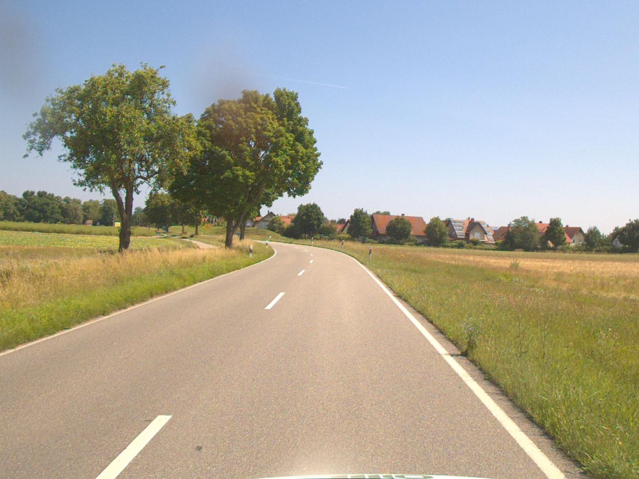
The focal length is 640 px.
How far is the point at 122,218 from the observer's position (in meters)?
27.5

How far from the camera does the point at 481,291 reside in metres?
17.4

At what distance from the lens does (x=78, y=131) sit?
81.2 ft

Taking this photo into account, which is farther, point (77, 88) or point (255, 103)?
point (255, 103)

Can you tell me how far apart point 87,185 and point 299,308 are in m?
13.6

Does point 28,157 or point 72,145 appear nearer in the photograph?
point 72,145

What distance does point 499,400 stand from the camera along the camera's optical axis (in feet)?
20.3

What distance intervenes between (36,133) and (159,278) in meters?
9.70

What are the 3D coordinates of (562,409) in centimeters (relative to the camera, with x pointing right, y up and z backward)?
(198, -133, -520)

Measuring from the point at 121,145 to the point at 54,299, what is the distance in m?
11.5

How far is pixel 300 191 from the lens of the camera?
53337mm

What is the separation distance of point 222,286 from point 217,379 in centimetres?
1304

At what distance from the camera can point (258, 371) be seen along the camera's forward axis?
7.41m

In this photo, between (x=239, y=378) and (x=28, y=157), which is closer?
(x=239, y=378)

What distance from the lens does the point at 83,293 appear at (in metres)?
14.0

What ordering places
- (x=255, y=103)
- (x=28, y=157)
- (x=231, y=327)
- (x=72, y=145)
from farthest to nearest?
(x=255, y=103)
(x=28, y=157)
(x=72, y=145)
(x=231, y=327)

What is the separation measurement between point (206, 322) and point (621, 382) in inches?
289

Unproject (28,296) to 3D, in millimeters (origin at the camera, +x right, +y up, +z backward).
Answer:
(-6027, -1126, -13640)

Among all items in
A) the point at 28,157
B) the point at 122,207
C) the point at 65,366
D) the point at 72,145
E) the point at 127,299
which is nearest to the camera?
the point at 65,366

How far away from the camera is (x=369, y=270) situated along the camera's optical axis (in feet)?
93.6

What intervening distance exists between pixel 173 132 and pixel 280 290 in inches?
404

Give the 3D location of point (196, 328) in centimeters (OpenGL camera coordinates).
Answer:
(-203, -140, -1078)

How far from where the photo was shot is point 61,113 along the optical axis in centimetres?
2483
